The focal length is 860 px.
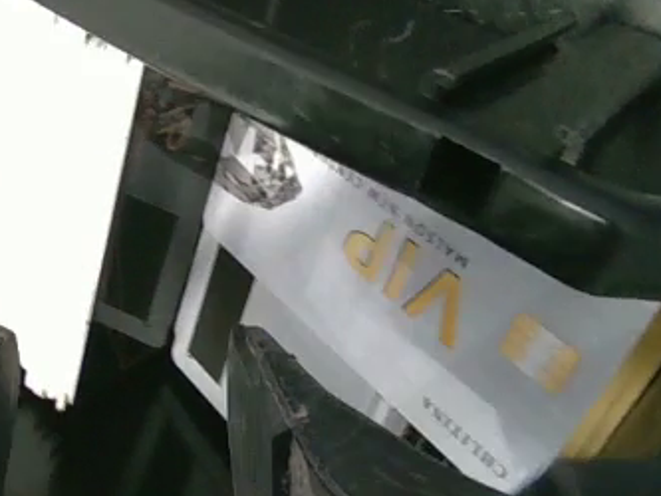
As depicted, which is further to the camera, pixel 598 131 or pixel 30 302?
pixel 30 302

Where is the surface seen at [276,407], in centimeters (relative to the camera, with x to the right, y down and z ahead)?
(-0.7, 1.9, 10.2)

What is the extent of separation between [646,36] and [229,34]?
0.078 m

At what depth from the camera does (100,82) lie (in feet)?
0.458

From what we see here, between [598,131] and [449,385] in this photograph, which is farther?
[449,385]

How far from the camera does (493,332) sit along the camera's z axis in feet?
0.439

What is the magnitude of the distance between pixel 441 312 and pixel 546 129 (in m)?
0.039

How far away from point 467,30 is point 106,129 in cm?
6.3

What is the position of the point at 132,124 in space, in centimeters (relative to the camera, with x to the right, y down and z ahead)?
(-3.4, -2.1, 14.2)

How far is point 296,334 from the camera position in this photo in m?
0.159

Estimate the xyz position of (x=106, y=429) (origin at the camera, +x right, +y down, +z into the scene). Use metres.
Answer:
(-0.049, 0.040, 0.184)

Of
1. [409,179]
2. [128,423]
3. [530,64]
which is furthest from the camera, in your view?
[128,423]

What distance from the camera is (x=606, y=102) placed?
12.3 centimetres

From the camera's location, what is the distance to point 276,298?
161mm

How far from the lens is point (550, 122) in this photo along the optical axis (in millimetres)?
113

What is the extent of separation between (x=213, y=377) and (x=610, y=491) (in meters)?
0.148

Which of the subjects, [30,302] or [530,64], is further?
[30,302]

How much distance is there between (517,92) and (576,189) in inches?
1.26

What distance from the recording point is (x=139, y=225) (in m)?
0.170

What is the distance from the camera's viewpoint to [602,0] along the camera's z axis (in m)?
0.155

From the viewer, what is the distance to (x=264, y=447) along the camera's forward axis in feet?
0.331

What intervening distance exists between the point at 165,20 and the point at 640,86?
69 millimetres

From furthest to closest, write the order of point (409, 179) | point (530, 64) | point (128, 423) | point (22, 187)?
point (128, 423)
point (22, 187)
point (530, 64)
point (409, 179)
